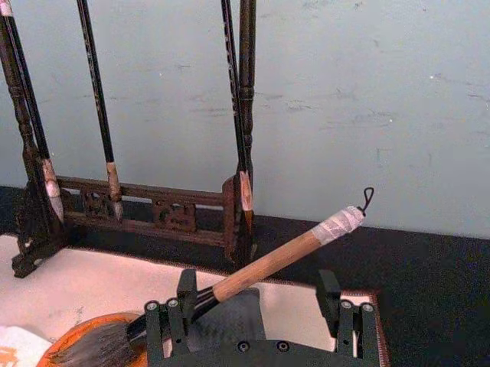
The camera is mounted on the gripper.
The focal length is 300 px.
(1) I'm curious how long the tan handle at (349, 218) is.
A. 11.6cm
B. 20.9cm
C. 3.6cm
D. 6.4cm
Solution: A
